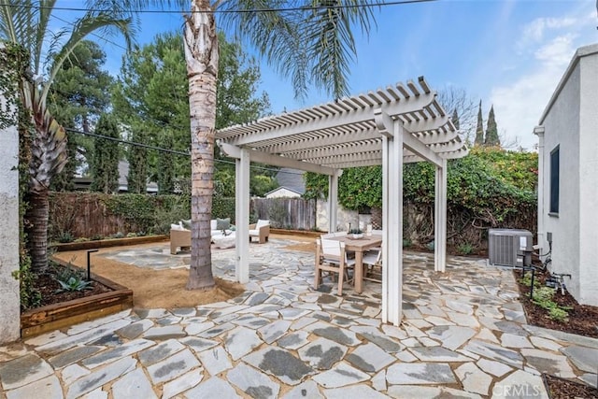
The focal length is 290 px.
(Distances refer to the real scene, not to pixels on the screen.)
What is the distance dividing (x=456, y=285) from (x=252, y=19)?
6030mm

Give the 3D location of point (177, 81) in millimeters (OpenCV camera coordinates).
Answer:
(-5733, -5535, 13438)

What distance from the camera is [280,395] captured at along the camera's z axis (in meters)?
2.14

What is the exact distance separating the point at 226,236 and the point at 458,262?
6.50 meters

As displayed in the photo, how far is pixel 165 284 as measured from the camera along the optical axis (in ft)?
16.1

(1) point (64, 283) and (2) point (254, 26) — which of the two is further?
(2) point (254, 26)

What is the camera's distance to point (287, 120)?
4.29 metres

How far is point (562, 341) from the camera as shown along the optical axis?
2.96 meters

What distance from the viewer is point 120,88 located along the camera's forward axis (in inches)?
572

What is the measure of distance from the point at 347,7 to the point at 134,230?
1001 centimetres

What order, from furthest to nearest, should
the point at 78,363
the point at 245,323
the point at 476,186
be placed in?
the point at 476,186
the point at 245,323
the point at 78,363

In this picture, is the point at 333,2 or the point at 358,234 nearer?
the point at 333,2

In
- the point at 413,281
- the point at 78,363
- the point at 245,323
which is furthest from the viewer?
the point at 413,281

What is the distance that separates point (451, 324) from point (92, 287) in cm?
480

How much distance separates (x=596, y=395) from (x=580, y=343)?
103 cm

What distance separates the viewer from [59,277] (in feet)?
13.6

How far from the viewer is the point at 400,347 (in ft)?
9.46

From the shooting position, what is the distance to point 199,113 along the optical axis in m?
4.43

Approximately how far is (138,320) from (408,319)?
132 inches

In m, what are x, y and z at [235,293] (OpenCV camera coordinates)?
(-1.00, 1.50, 4.55)

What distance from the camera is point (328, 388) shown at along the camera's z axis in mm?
2225

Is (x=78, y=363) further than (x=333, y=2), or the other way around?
(x=333, y=2)

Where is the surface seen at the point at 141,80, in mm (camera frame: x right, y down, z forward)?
(-7953, -5994, 14438)
